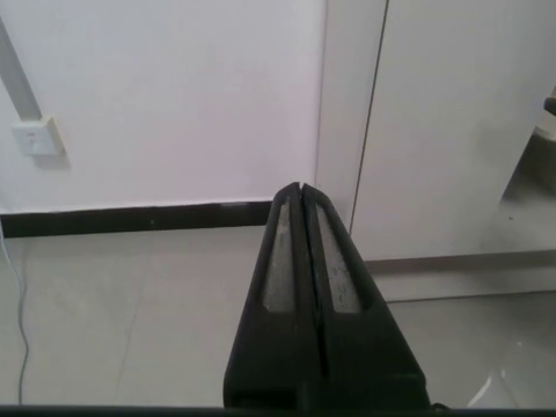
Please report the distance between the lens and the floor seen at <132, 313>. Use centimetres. 71.4cm.
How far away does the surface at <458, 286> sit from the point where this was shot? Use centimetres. 77.0cm.
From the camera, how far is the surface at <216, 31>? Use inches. 25.2in.
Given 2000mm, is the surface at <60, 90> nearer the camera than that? Yes.
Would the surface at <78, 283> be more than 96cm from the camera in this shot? No.
